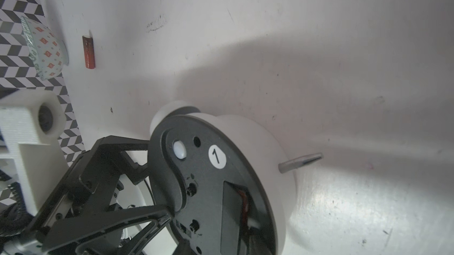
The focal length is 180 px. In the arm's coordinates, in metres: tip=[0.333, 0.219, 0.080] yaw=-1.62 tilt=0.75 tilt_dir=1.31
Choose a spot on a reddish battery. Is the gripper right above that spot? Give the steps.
Reddish battery: at (245, 204)
Where the gripper would land: (226, 231)
Gap right in the image: about 0.010 m
Gap up in the image: about 0.023 m
Image right, in the arm's axes = (cos(yaw), sin(yaw)) = (cos(-1.62), sin(-1.62)) = (-0.049, -0.999)
Image up, in the arm's axes = (-sin(yaw), cos(yaw)) = (0.999, -0.049)
Move = gap right * image right + gap up * image up = 0.010 * (-0.049, -0.999) + 0.023 * (0.999, -0.049) = (0.022, -0.011) m
Goal = tip + move = (0.333, 0.219) + (0.022, -0.011) = (0.355, 0.208) m
Distance to move = sqrt(0.022^2 + (-0.011)^2) = 0.025 m
Lined up (within 0.02 m)? 0.025 >= 0.02, so no
